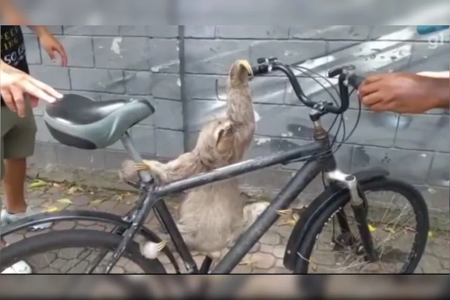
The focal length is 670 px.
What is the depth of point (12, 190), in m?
2.13
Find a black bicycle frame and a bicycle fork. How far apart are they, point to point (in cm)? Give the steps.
Black bicycle frame: pixel (221, 175), depth ≈ 224.3 cm
Bicycle fork: pixel (357, 210), depth ≈ 244.0 cm
Offset across the image ≈ 51.3 cm
Depth offset = 244.0 − 224.3 = 19.7 cm
Total distance = √(offset across the image² + depth offset²) = √(51.3² + 19.7²) = 55.0 cm
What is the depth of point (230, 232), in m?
2.38
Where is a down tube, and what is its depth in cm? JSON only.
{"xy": [268, 216], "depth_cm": 235.0}
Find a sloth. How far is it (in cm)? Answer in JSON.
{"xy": [210, 153], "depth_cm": 223.2}
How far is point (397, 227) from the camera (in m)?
2.58
